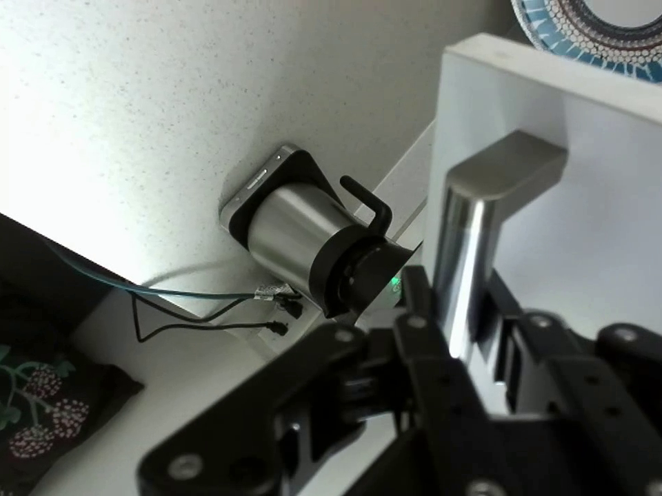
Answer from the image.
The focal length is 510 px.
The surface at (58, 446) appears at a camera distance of 95.0 cm.
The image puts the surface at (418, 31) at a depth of 86.2 cm.
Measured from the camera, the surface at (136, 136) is 62.0 cm away.
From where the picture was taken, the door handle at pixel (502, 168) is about 11.5 cm away.
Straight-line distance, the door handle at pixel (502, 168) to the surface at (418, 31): 83.4 cm.
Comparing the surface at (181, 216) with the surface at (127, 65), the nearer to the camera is the surface at (127, 65).
